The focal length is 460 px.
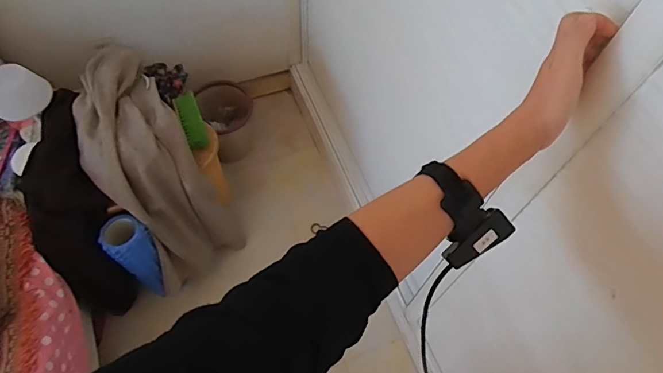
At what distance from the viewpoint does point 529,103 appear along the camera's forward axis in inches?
16.78

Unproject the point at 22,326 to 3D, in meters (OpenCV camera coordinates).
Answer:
(-0.688, 0.311, 1.014)

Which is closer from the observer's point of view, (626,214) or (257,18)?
(626,214)

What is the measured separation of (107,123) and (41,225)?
27.9cm

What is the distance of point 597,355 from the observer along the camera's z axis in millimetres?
631

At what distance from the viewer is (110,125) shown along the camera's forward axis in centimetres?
105.7

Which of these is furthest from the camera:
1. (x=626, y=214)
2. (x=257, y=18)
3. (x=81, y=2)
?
(x=257, y=18)

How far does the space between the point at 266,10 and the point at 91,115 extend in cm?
84.5

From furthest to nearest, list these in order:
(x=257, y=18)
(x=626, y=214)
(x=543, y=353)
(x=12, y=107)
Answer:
(x=257, y=18), (x=12, y=107), (x=543, y=353), (x=626, y=214)

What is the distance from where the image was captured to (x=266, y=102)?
75.05 inches

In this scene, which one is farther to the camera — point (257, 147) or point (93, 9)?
point (257, 147)

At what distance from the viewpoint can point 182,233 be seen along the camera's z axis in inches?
48.85

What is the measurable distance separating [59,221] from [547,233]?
3.371ft

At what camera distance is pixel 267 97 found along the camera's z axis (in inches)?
74.66

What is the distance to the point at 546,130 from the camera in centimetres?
41.7

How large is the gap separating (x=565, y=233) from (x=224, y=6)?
144.0cm

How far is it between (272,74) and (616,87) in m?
1.511

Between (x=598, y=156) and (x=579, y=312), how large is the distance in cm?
25.0

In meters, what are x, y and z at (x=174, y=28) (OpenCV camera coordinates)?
(-0.552, -0.554, 1.601)

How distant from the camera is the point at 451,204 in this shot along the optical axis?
0.407 meters

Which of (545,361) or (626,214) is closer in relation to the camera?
(626,214)

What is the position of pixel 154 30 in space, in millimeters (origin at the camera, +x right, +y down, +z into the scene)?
(-604, -534, 1559)

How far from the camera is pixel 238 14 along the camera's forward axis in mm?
1668
